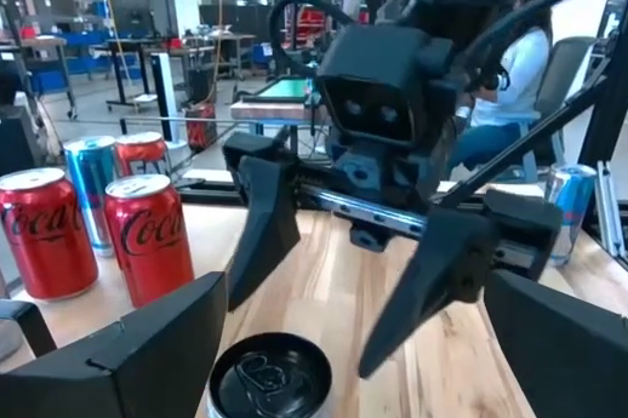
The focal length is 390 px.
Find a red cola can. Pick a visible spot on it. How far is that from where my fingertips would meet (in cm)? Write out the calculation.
Where the fingertips would meet: pixel (360, 290), depth ≈ 11.0 cm
Red cola can: pixel (36, 207), depth ≈ 34.7 cm
Forward = object depth - fingertip depth = 34.7 - 11.0 = 23.7 cm
Right of the fingertips ≈ -26.6 cm
Down from the fingertips ≈ -3.1 cm
Distance = sqrt(forward^2 + right^2 + down^2) = sqrt(23.7^2 + (-26.6)^2 + (-3.1)^2) = 35.8 cm
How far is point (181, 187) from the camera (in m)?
0.76
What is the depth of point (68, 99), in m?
4.52
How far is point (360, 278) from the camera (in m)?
0.52
